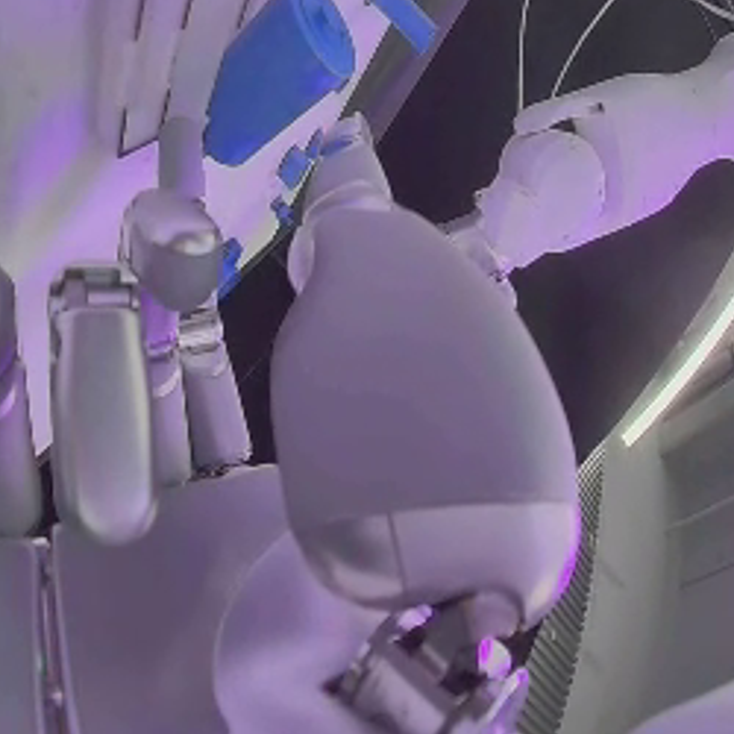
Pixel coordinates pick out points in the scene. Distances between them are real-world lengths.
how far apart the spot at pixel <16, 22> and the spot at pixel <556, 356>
117.6 cm.
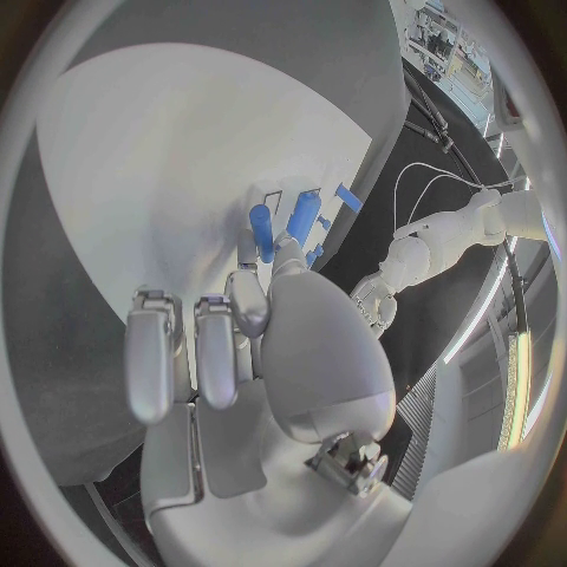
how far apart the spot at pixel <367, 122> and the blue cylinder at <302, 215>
19.1 cm.
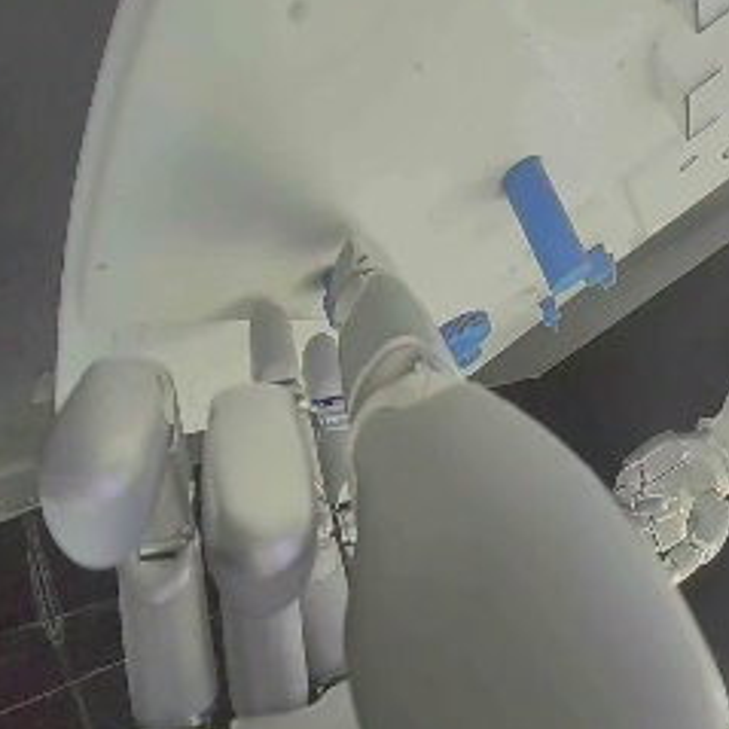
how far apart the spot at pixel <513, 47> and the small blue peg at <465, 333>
18.0 cm.
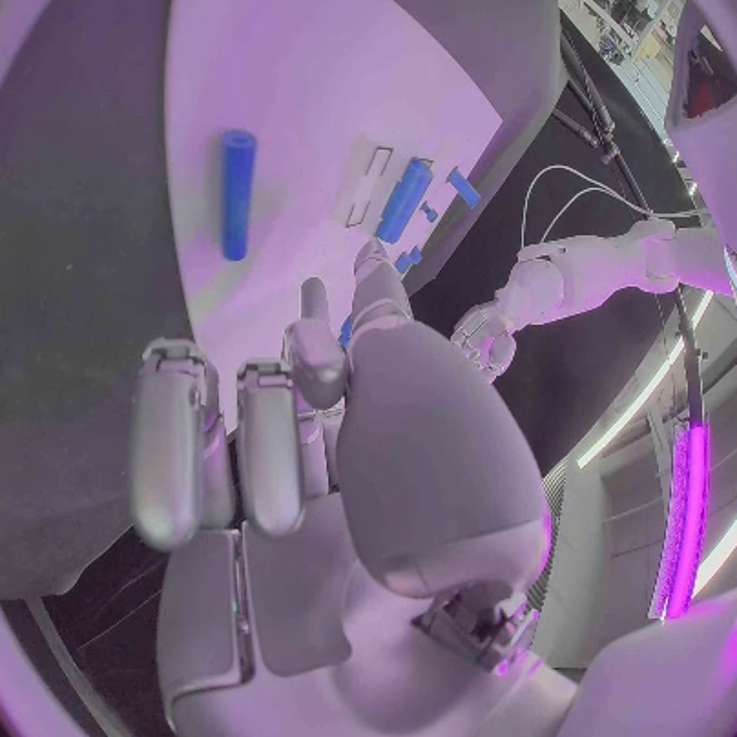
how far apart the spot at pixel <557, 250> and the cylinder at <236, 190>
45.5 cm.
